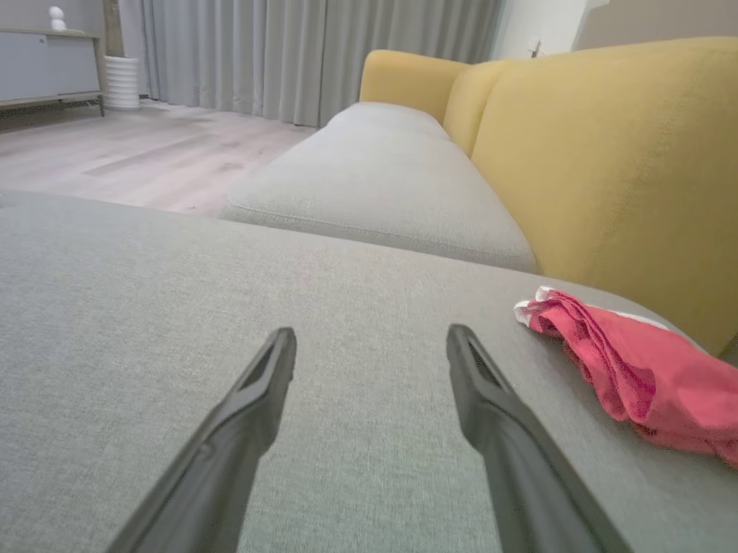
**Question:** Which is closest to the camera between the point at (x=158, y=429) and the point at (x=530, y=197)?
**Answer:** point at (x=158, y=429)

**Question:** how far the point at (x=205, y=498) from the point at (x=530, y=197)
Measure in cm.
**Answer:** 85.0

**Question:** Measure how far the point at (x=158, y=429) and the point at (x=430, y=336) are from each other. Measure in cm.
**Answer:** 18.8

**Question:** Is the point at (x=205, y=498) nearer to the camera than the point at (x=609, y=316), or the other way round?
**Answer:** point at (x=205, y=498)

